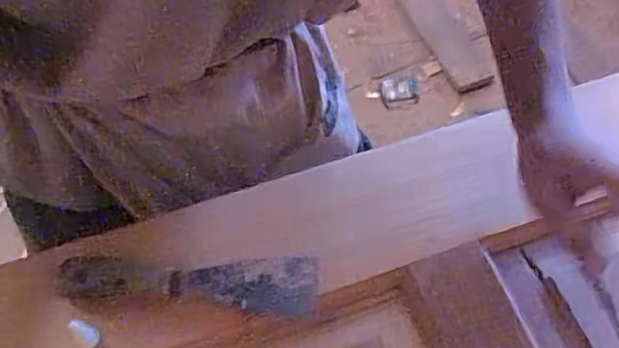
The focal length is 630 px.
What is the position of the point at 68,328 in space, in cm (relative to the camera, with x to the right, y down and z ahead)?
(-16.3, 10.5, 43.0)

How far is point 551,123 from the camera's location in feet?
1.46

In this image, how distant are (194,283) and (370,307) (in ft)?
0.41

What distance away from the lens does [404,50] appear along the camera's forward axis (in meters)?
1.82

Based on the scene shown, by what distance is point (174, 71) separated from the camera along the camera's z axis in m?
0.52

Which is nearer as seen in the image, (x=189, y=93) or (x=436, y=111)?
(x=189, y=93)

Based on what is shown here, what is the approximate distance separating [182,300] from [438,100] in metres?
1.44

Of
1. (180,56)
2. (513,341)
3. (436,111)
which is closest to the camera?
(513,341)

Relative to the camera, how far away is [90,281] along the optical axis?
0.44m

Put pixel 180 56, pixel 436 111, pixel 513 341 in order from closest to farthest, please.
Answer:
pixel 513 341
pixel 180 56
pixel 436 111

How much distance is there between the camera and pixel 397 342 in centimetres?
44.3

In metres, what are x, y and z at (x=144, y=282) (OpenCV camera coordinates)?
(-0.115, 0.076, 0.443)

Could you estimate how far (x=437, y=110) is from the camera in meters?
1.77

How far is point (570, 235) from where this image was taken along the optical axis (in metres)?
0.43

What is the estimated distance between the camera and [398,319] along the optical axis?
449 mm

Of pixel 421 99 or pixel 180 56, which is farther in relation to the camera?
pixel 421 99

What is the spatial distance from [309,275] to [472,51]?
1.70 metres

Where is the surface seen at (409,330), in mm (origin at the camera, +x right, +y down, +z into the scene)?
(70, 110, 446)

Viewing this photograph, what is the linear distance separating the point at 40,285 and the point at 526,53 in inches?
15.01

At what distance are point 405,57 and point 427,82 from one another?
0.322 feet

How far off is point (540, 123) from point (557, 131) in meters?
0.01

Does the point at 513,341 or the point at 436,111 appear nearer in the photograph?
the point at 513,341

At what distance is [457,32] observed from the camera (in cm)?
204.3
